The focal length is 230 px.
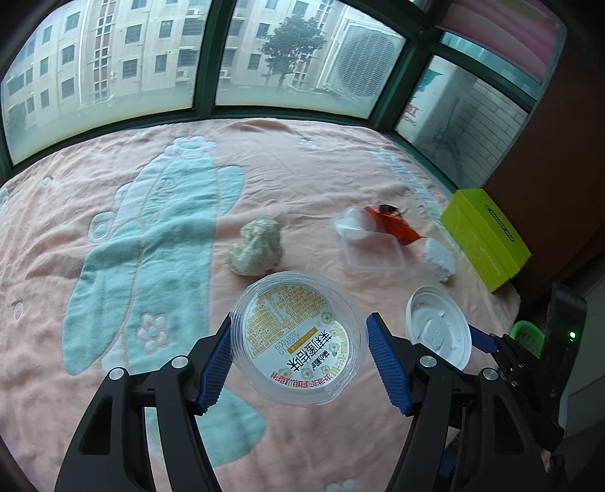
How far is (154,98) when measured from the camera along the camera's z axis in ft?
1.195

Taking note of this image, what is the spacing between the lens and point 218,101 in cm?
46.3

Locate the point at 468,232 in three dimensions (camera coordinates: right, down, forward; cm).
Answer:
(34.0, -5.2, 38.5)

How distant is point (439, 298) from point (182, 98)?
0.634 metres

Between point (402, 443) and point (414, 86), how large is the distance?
965mm

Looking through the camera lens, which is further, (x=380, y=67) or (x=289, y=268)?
(x=380, y=67)

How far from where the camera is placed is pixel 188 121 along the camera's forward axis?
16.84 inches

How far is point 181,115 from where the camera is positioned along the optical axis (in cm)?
42.3

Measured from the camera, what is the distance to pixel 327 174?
41.5cm

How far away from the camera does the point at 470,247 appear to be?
387 mm

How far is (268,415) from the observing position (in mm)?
165

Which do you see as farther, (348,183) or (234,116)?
(234,116)

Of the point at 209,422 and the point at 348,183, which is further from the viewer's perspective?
the point at 348,183

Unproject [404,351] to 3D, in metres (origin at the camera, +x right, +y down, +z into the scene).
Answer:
(0.040, 0.037, 0.080)

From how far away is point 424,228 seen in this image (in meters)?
0.403

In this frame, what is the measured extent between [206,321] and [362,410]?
0.173 m

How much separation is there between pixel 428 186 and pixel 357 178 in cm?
25.4
